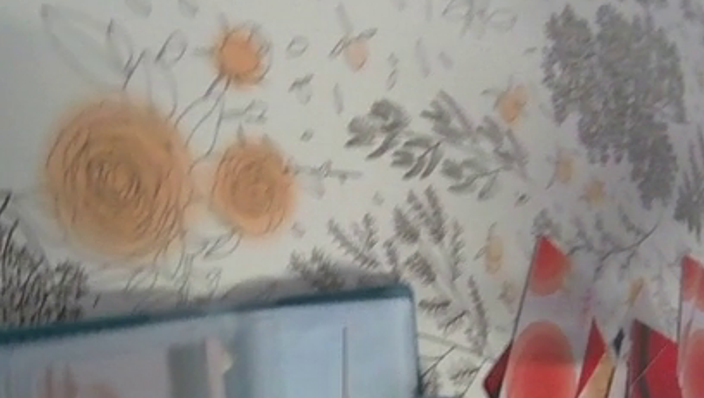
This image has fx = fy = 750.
Q1. The spot at pixel x=183, y=298 is how far from the camera?
(A) 54.9 in
(B) 7.8 in
(C) 28.7 in
(D) 15.0 in
A1. B

Q2. The spot at pixel x=371, y=9 is how far from the camera?
(A) 10.4 in
(B) 15.9 in
(C) 6.7 in
(D) 4.4 in
A2. A

Q3. The spot at pixel x=523, y=369 is how far from the camera?
(A) 12.0 in
(B) 5.6 in
A3. A

Q4. The spot at pixel x=373, y=211 is how far from the camera?
(A) 14.4 in
(B) 10.0 in
A4. B

Q5. The spot at pixel x=465, y=47 is how far from the camera?
(A) 40.4 in
(B) 11.8 in
(C) 21.8 in
(D) 75.0 in
A5. B

Q6. The spot at pixel x=299, y=286 is how far from the camera?
(A) 8.9 in
(B) 5.5 in
A6. A

Q7. Depth estimate for the spot at pixel x=209, y=95, please.
(A) 5.1 in
(B) 8.3 in
A7. B

